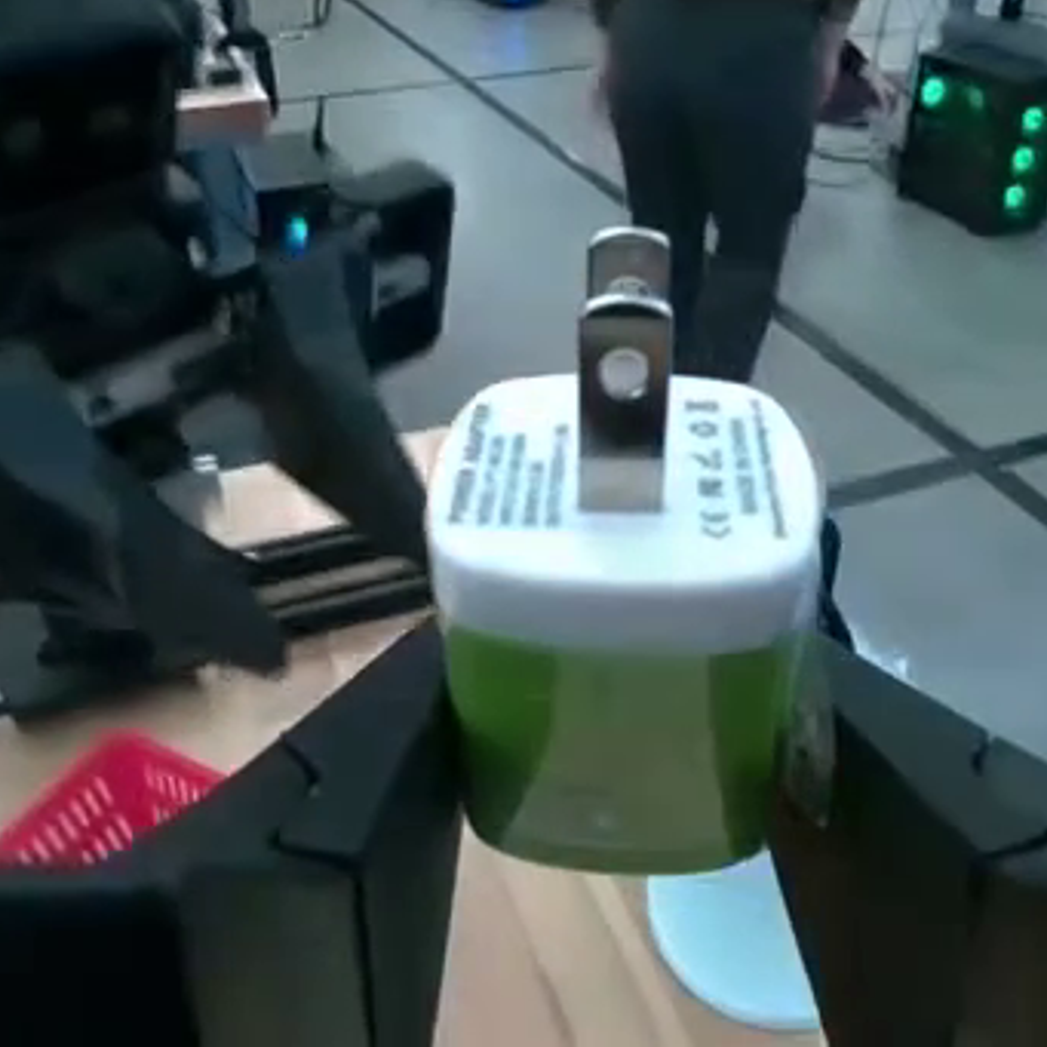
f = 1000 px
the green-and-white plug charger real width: 2.8 centimeters.
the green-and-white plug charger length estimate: 5.5 centimeters.
